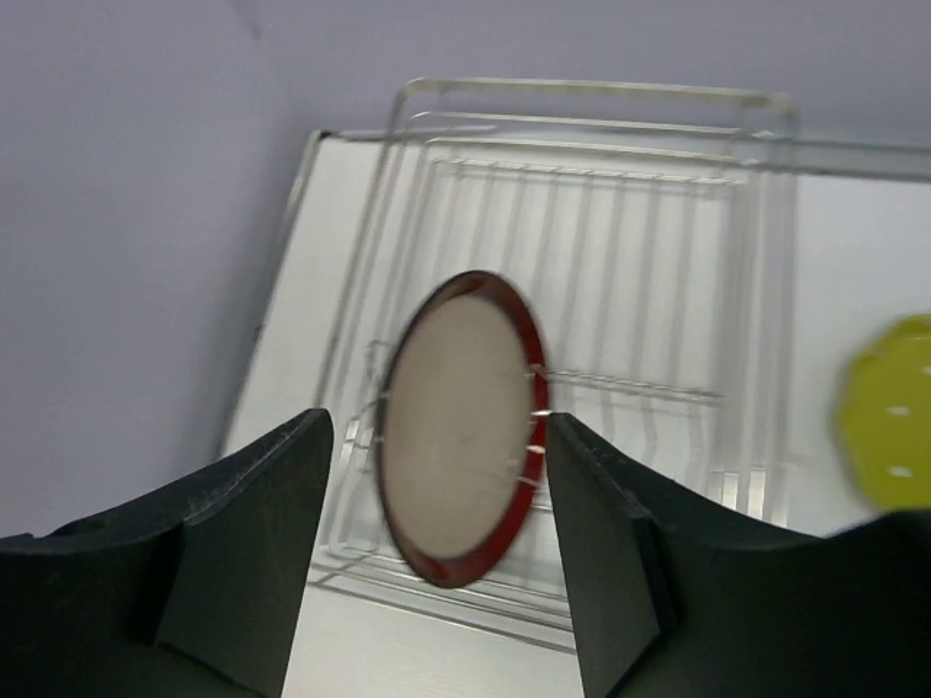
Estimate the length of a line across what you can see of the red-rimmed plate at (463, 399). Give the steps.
Real size ≈ 20.1 cm
Edges: (452, 587), (469, 272)
Size in pixels = √((469 − 452)² + (587 − 272)²) = 315 px
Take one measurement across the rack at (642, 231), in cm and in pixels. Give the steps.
Real size ≈ 45.8 cm
Edges: (537, 642), (573, 82)
Size in pixels = √((573 − 537)² + (642 − 82)²) = 561 px
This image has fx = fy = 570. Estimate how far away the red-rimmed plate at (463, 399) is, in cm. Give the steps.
Distance from the camera = focal length × real size ÷ size in pixels = 570 × 20.1 ÷ 315 = 36.4 cm
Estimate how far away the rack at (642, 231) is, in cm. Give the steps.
Distance from the camera = focal length × real size ÷ size in pixels = 570 × 45.8 ÷ 561 = 46.5 cm
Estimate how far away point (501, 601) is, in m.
0.44
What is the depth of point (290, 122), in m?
0.59
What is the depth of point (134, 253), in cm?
42.4
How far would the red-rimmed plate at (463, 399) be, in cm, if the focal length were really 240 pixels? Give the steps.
Distance from the camera = focal length × real size ÷ size in pixels = 240 × 20.1 ÷ 315 = 15.3 cm
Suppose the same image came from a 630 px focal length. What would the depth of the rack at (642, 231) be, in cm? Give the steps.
Distance from the camera = focal length × real size ÷ size in pixels = 630 × 45.8 ÷ 561 = 51.4 cm
